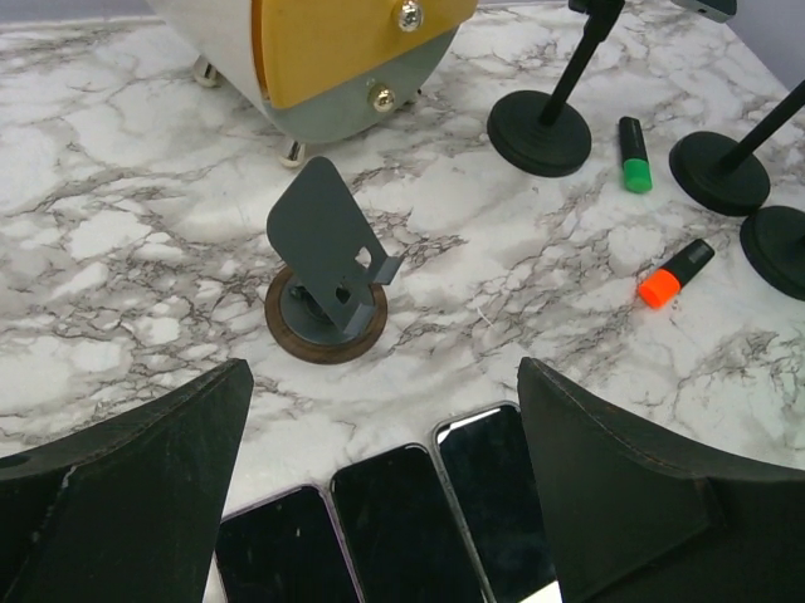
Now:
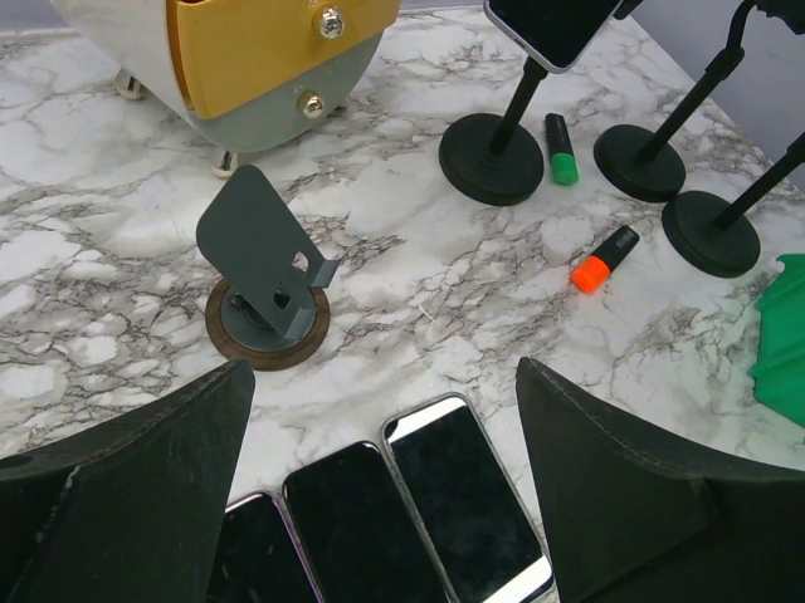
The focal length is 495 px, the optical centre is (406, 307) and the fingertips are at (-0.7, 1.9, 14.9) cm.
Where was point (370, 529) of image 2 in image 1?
[415, 534]
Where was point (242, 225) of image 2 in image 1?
[311, 217]
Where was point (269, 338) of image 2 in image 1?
[327, 331]
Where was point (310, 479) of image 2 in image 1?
[358, 477]
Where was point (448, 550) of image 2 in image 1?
[493, 564]
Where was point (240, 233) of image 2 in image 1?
[309, 225]
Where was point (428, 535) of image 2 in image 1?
[473, 546]
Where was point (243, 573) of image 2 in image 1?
[287, 564]
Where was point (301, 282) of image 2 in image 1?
[363, 277]
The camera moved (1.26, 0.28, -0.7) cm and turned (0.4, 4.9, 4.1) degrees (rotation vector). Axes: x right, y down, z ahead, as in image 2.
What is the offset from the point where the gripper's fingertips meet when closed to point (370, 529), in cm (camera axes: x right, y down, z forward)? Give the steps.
Match in image 1: (415, 534)
Lens distortion: small
Without the rotation = (415, 534) rotated by (-0.4, -4.9, -4.1) degrees = (389, 539)
Shift in x = 389 - 370 = 19 px
Pixels from centre = 389 - 406 = -17 px
Depth = (focal length · move right - pixels from centre · move ahead) / shift = (495 · 1.26 - (-17) · (-0.7)) / 19 = (623.7 - 11.9) / 19 = 611.8 / 19 = 32.2 cm
Right of the camera ≈ -2.4 cm
Down from the camera ≈ 14.6 cm
Offset = (right, down, depth) - fingertips = (-2.4, 14.6, 32.2) - (-0.7, 1.9, 14.9) = (-1.7, 12.7, 17.3) cm
Would closing now pinch that exact spot? no
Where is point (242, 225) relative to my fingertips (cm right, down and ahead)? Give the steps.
Match in image 1: (311, 217)
Lens distortion: small
Without the rotation = (311, 217) rotated by (-0.4, -4.9, -4.1) degrees = (260, 227)
Shift in x = 260 - 242 = 18 px
Pixels from centre = 260 - 406 = -146 px
Depth = (focal length · move right - pixels from centre · move ahead) / shift = (495 · 1.26 - (-146) · (-0.7)) / 18 = (623.7 - 102.2) / 18 = 521.5 / 18 = 29.0 cm
Right of the camera = (x - centre x) · depth / focal length = (242 - 406) · 29.0 / 495 = -9.6 cm
Down from the camera = (y - centre y) · depth / focal length = (225 - 307) · 29.0 / 495 = -4.8 cm
Offset = (right, down, depth) - fingertips = (-9.6, -4.8, 29.0) - (-0.7, 1.9, 14.9) = (-8.9, -6.7, 14.1) cm
Would closing now pinch that exact spot? no
